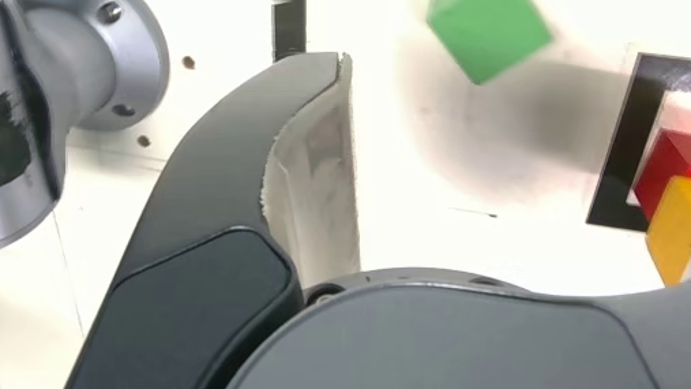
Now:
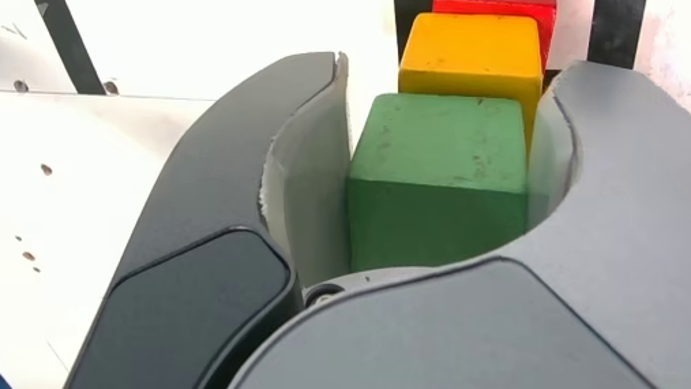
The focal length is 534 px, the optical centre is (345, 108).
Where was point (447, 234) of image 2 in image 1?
out of view
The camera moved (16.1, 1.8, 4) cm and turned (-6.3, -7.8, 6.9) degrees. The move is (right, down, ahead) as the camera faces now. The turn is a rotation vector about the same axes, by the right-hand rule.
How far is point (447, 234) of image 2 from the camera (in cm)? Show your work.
Match in image 1: out of view, so can't triangulate
Depth ≈ 11.9 cm
